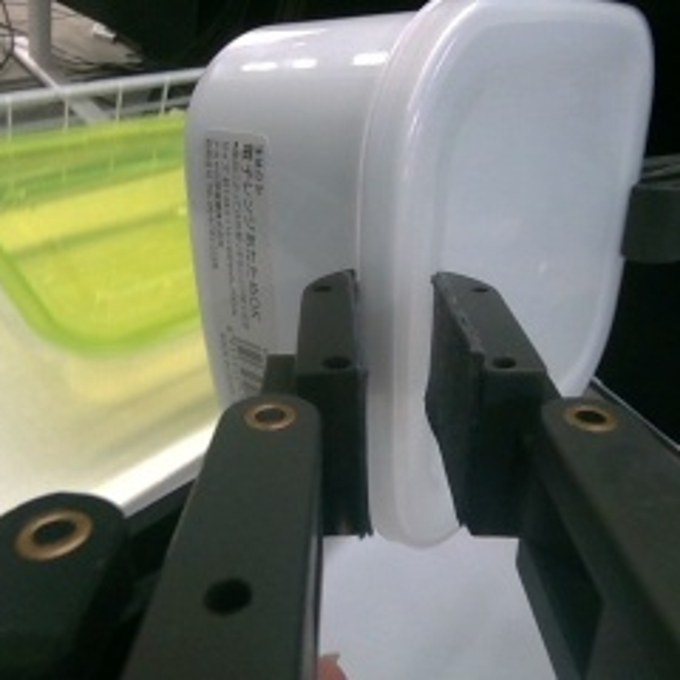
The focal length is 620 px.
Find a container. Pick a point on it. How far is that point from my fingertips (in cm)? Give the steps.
Where the fingertips would meet: at (409, 375), depth ≈ 11.2 cm
Container: at (415, 143), depth ≈ 11.4 cm
Forward = object depth - fingertip depth = 11.4 - 11.2 = 0.2 cm
Right of the fingertips ≈ 0.1 cm
Down from the fingertips ≈ -4.3 cm
Total distance = √(forward² + right² + down²) = √(0.2² + 0.1² + (-4.3)²) = 4.3 cm
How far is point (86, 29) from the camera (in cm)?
204.0
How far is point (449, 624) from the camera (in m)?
0.431
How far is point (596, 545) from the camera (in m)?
0.060
